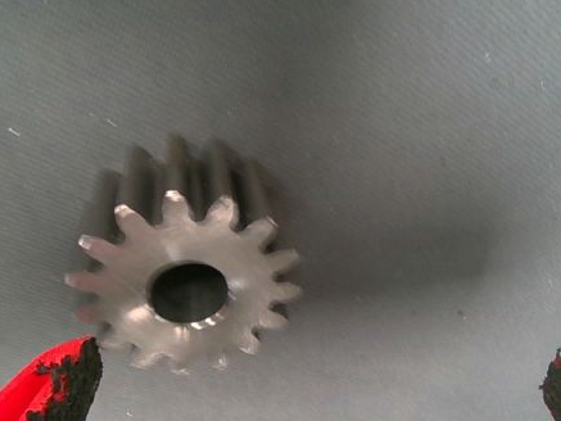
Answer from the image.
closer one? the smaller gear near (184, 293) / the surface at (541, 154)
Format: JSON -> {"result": "smaller gear near (184, 293)"}
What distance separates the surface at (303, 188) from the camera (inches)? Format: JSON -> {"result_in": 4.5}
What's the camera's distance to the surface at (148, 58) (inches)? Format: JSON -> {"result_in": 3.7}
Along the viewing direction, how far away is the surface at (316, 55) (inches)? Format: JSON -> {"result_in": 3.9}
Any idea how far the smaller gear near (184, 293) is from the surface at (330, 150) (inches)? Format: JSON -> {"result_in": 1.7}
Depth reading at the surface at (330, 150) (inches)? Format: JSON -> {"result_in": 4.3}
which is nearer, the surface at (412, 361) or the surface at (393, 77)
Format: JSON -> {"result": "surface at (393, 77)"}
